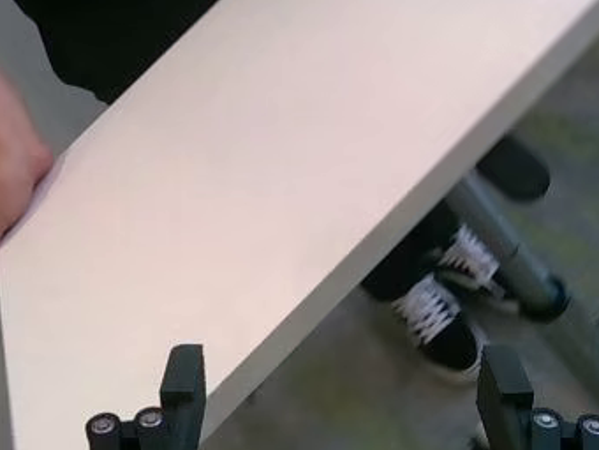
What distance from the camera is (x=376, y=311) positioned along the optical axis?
4.791ft

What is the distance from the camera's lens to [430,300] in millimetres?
1221

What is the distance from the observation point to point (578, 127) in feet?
4.735

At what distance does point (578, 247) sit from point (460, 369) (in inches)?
12.31

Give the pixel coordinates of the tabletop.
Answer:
(413, 76)

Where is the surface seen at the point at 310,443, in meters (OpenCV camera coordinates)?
(0.022, 0.419, 1.357)

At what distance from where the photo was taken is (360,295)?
4.984 feet

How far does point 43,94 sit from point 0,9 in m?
0.168

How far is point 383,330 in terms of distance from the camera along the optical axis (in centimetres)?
141.3

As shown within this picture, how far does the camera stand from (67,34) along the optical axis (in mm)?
793

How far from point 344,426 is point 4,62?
92.1 cm

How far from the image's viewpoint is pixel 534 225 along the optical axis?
1370mm

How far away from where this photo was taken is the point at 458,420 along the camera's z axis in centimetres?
117.1

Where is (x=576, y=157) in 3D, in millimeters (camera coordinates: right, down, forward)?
(565, -137, 1397)
